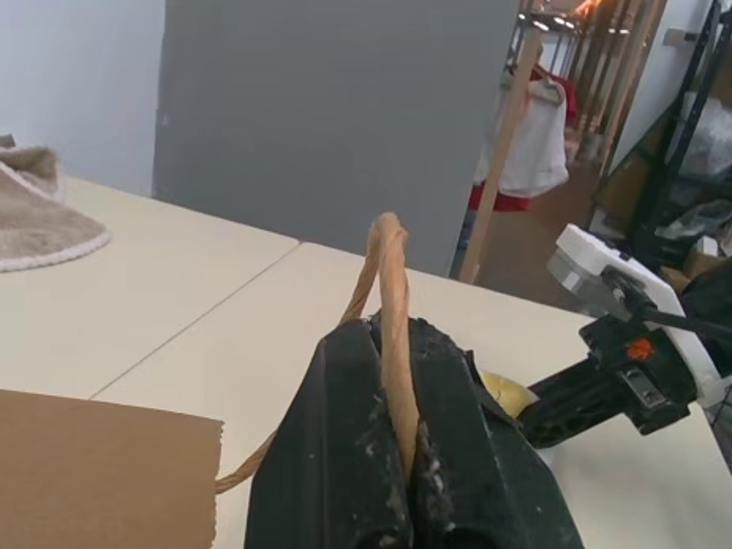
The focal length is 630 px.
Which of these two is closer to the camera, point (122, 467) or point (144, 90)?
point (122, 467)

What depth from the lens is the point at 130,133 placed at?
2.866 feet

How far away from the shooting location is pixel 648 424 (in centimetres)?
32.9

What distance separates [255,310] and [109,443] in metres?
0.368

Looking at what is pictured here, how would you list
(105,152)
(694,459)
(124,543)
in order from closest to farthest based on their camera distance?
1. (124,543)
2. (694,459)
3. (105,152)

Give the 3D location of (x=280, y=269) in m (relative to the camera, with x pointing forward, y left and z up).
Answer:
(0.567, 0.078, 0.004)

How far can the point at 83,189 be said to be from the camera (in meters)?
0.664

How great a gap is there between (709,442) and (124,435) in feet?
1.358

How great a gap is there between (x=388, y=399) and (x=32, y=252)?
0.499 meters

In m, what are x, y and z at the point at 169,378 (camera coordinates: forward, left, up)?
(0.382, 0.123, -0.065)

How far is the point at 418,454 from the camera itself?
6.2 centimetres

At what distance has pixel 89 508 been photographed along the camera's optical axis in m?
0.110

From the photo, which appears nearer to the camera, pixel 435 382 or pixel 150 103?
pixel 435 382

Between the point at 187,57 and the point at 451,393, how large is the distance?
92.3 cm

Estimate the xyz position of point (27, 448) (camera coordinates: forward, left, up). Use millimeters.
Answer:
(115, 65, -34)

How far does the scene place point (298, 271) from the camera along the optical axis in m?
0.571

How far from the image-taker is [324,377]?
0.070 m

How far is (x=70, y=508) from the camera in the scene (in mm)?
109

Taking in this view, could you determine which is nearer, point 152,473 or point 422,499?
point 422,499

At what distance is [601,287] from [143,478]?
0.804 ft

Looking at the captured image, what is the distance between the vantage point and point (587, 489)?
0.346 m

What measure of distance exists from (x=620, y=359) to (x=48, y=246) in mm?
435

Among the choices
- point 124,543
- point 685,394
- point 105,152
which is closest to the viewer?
point 124,543
